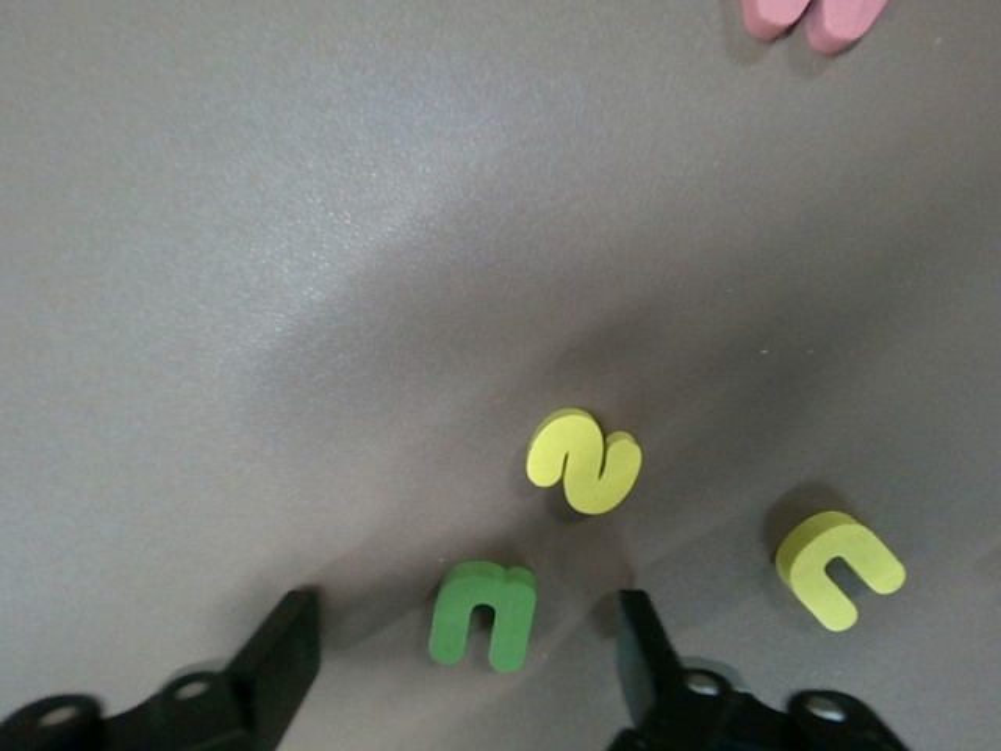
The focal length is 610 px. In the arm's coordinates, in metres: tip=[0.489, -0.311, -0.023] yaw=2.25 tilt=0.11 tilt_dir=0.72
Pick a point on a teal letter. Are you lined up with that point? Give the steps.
Teal letter: at (477, 582)
Going straight down, the gripper lands at: (467, 611)
Error right in the image ≈ 0.004 m
Error up in the image ≈ 0.019 m
Image right, in the arm's axes = (cos(yaw), sin(yaw)) = (cos(2.25), sin(2.25)) = (-0.628, 0.778)
Image up, in the arm's axes = (-sin(yaw), cos(yaw)) = (-0.778, -0.628)
Move = error right · image right + error up · image up = 0.004 · (-0.628, 0.778) + 0.019 · (-0.778, -0.628) = (-0.017, -0.009) m
Target = tip + move = (0.489, -0.311) + (-0.017, -0.009) = (0.472, -0.320) m
Length of the move = √((-0.017)² + (-0.009)²) = 0.019 m
Lined up (within 0.02 m)? 0.019 < 0.02, so yes
